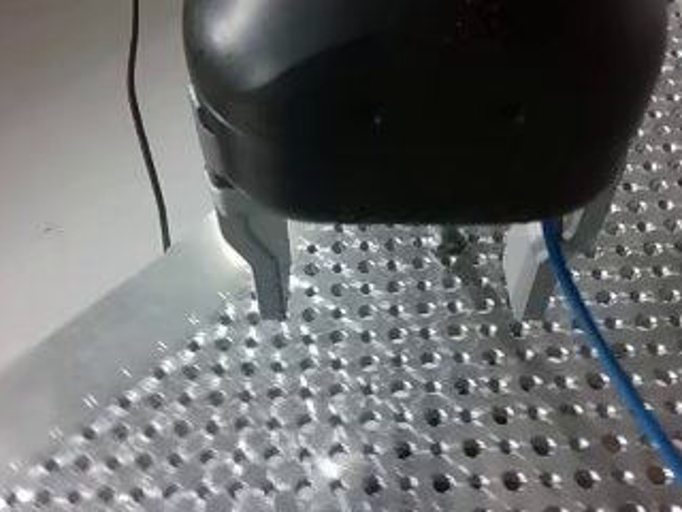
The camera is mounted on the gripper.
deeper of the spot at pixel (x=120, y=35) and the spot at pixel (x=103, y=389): The spot at pixel (x=120, y=35)
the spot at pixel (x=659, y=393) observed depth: 272 millimeters
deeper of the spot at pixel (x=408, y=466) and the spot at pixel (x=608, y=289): The spot at pixel (x=608, y=289)
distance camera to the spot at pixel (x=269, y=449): 279 millimeters
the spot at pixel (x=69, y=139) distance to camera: 1445 millimeters
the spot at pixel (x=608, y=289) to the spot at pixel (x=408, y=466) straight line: 129 millimeters
